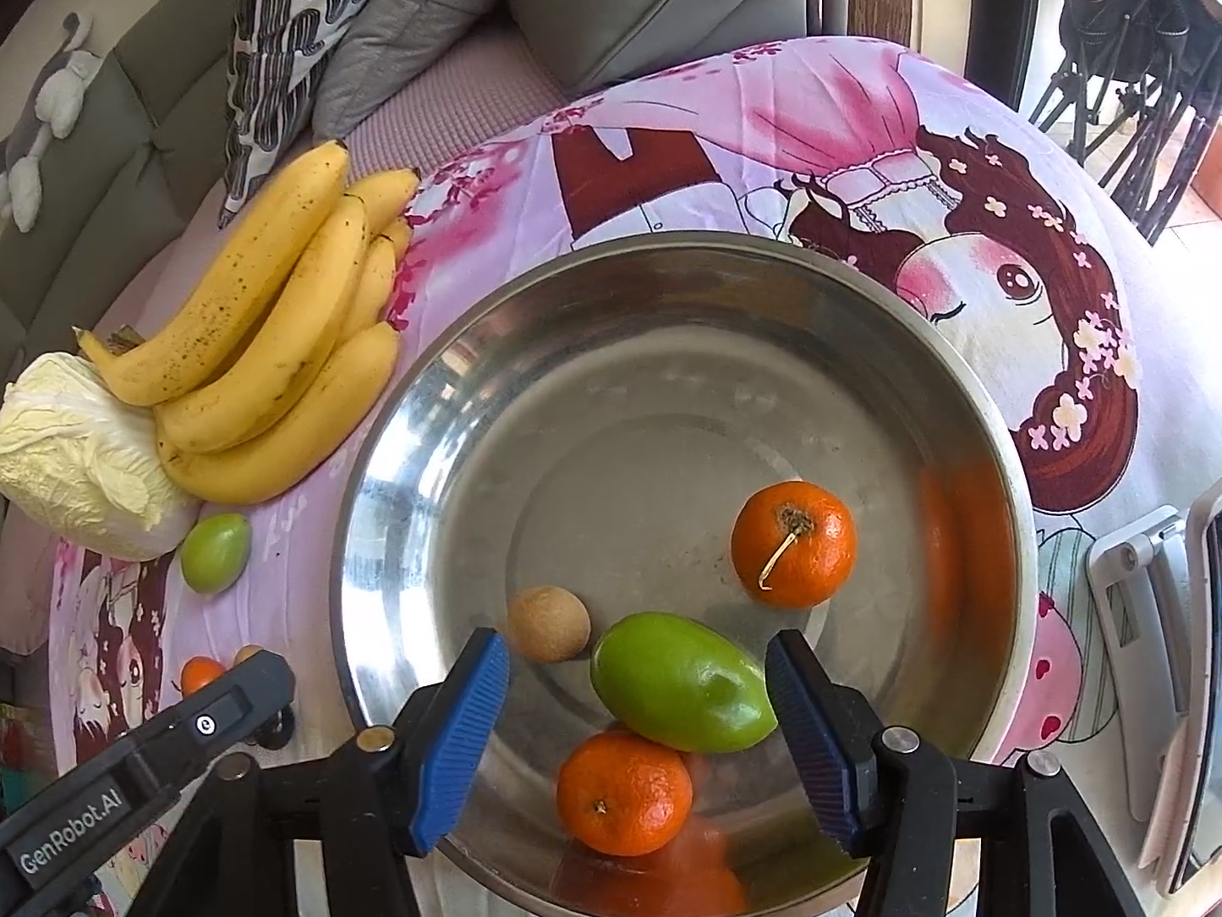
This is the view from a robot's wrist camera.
To bring the steel bowl located at 353,513 to the small brown fruit located at 549,623, should the robot move it toward the left or the right side of the image?
Right.
The green fruit located at 682,687 is fixed in place; which horizontal direction should the steel bowl located at 353,513 be shifted to reach it?
Right.
Compared with the steel bowl located at 353,513, is the green fruit located at 682,687 down or up in the picture?
Down.
is the small brown fruit located at 549,623 more than 0.01 m across
Yes.
